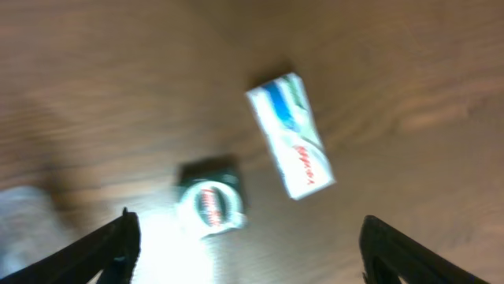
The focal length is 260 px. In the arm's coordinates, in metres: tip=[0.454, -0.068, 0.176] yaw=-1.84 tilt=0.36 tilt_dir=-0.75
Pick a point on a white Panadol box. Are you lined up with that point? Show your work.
White Panadol box: at (279, 101)
Going straight down, the gripper lands at: (221, 153)
Gap right in the picture: about 0.054 m
Gap up in the picture: about 0.055 m
Picture right, in the arm's axes = (cos(yaw), sin(yaw)) = (cos(-1.84), sin(-1.84)) = (-0.266, -0.964)
Picture up, in the arm's axes = (-sin(yaw), cos(yaw)) = (0.964, -0.266)
Move = gap right * picture right + gap up * picture up = 0.054 * (-0.266, -0.964) + 0.055 * (0.964, -0.266) = (0.039, -0.067) m
Target = tip + move = (0.454, -0.068) + (0.039, -0.067) = (0.493, -0.135) m
Distance to move = sqrt(0.039^2 + (-0.067)^2) = 0.078 m
Lined up (within 0.02 m)? 0.078 >= 0.02, so no
